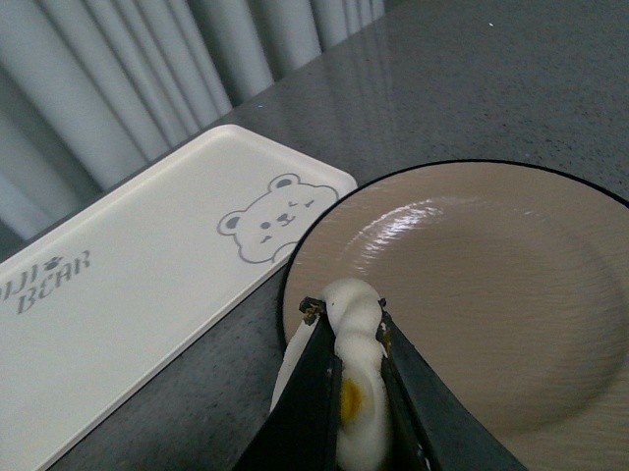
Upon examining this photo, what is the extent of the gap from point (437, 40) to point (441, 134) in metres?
0.24

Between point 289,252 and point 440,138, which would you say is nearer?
point 289,252

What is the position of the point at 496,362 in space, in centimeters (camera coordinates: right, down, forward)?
(10.0, 6.6, 21.3)

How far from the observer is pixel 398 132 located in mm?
423

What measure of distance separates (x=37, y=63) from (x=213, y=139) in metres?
0.20

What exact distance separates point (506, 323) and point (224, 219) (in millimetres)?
275

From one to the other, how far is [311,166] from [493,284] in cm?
22.9

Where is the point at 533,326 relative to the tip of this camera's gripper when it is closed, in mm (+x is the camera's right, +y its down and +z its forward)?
(114, 26, 117)

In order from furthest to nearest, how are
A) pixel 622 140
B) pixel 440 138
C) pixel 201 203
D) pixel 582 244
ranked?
1. pixel 201 203
2. pixel 440 138
3. pixel 622 140
4. pixel 582 244

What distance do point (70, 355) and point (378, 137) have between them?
355mm

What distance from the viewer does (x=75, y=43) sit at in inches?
16.26

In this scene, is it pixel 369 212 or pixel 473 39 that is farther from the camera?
pixel 473 39

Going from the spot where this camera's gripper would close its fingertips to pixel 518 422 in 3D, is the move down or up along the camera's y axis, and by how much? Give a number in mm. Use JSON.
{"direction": "down", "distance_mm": 67}

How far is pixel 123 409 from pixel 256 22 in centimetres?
54.9

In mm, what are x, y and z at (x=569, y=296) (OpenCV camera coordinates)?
(145, 32, 221)

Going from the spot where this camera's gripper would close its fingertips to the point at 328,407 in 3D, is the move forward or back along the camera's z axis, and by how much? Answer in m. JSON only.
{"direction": "back", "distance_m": 0.037}

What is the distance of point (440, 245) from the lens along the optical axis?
10.69 inches

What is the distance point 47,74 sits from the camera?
1.334 ft

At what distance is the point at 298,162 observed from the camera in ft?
1.40

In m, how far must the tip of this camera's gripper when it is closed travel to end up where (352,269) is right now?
0.17

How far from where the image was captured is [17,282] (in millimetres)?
406

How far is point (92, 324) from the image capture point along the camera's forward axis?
0.34 meters

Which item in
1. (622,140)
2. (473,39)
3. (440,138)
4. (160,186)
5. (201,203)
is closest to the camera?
(622,140)

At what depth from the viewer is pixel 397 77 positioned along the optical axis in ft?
1.68

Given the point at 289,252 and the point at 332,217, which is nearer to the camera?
the point at 332,217

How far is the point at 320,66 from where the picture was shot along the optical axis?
23.98 inches

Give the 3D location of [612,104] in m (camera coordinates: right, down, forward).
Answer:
(0.278, -0.128, 0.361)
